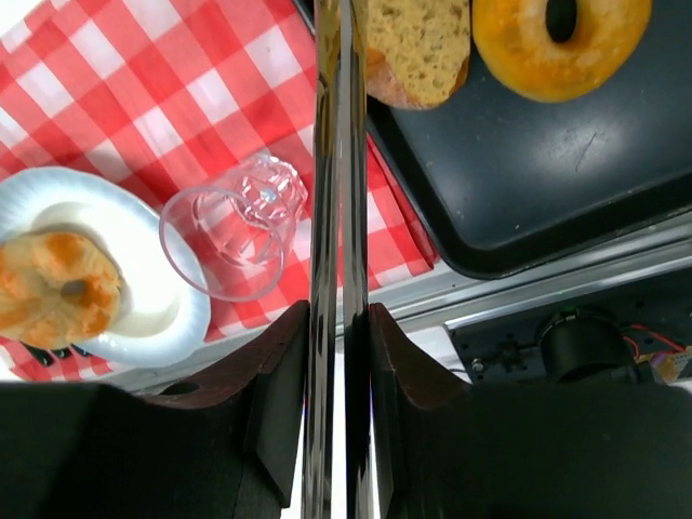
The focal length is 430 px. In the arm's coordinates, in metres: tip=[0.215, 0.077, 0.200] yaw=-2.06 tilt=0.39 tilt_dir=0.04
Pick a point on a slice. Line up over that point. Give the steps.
Slice: pixel (416, 44)
Where the gripper would land: (338, 310)
Gap right in the image ≈ 0.009 m
Gap up in the image ≈ 0.073 m
Image right, in the arm's axes = (cos(yaw), sin(yaw)) = (cos(-2.06), sin(-2.06)) = (-0.470, -0.883)
Image up, in the arm's axes = (-sin(yaw), cos(yaw)) = (0.883, -0.470)
Move = gap right * image right + gap up * image up = 0.009 * (-0.470, -0.883) + 0.073 * (0.883, -0.470) = (0.060, -0.042) m
Goal = tip + move = (0.215, 0.077) + (0.060, -0.042) = (0.275, 0.035) m
Length of the move = sqrt(0.060^2 + (-0.042)^2) = 0.073 m
Already lined up (within 0.02 m)? 0.073 >= 0.02, so no
